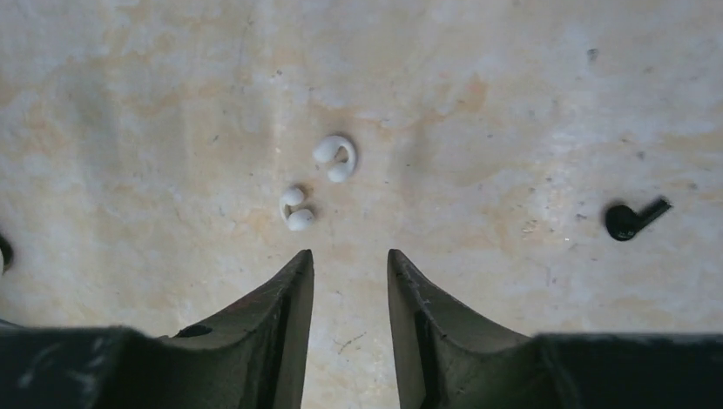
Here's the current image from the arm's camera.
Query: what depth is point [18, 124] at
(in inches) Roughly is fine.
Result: approximately 12 in
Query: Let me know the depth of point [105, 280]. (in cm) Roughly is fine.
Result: approximately 33 cm
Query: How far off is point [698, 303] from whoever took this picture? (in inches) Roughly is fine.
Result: approximately 8 in
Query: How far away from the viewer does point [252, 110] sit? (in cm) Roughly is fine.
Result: approximately 24 cm
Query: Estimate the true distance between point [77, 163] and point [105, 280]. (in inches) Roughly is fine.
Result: approximately 4 in
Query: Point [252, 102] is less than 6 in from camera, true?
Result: no
